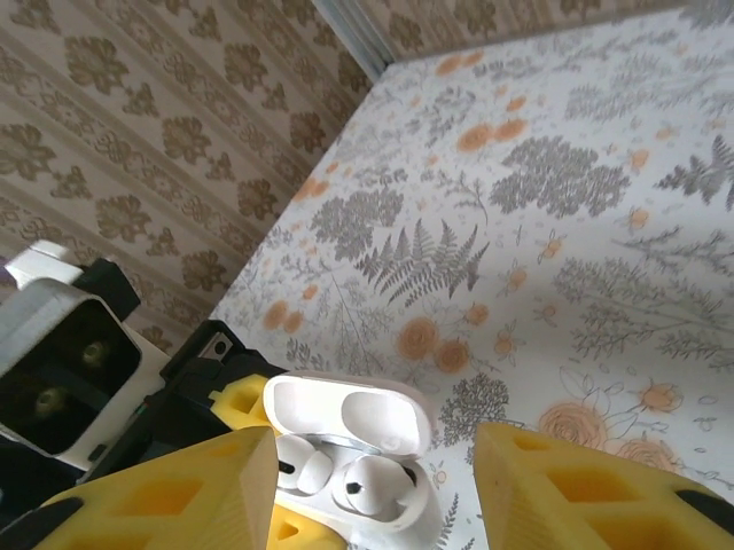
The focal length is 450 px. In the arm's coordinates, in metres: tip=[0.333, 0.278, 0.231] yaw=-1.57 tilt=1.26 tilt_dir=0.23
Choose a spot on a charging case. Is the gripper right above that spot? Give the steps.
Charging case: pixel (360, 415)
Going straight down, the gripper lands: below the picture
Error right in the picture ≈ -0.022 m
Error up in the picture ≈ 0.022 m
Picture right, in the arm's axes = (cos(yaw), sin(yaw)) = (cos(-1.57), sin(-1.57)) = (0.001, -1.000)
Picture up, in the arm's axes = (-sin(yaw), cos(yaw)) = (1.000, 0.001)
Move = error right × picture right + error up × picture up = -0.022 × (0.001, -1.000) + 0.022 × (1.000, 0.001) = (0.022, 0.022) m
New position = tip + move = (0.333, 0.278) + (0.022, 0.022) = (0.355, 0.300) m
Distance to move = √(0.022² + 0.022²) = 0.031 m
Lined up (within 0.02 m)? 0.031 ≥ 0.02, so no
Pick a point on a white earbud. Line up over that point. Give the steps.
White earbud: pixel (304, 466)
Going straight down, the gripper lands: below the picture
Error right in the picture ≈ -0.041 m
Error up in the picture ≈ 0.011 m
Picture right, in the arm's axes = (cos(yaw), sin(yaw)) = (cos(-1.57), sin(-1.57)) = (0.001, -1.000)
Picture up, in the arm's axes = (-sin(yaw), cos(yaw)) = (1.000, 0.001)
Move = error right × picture right + error up × picture up = -0.041 × (0.001, -1.000) + 0.011 × (1.000, 0.001) = (0.011, 0.041) m
New position = tip + move = (0.333, 0.278) + (0.011, 0.041) = (0.344, 0.319) m
Distance to move = √(0.011² + 0.041²) = 0.042 m
Lined up already (within 0.02 m)? 0.042 ≥ 0.02, so no
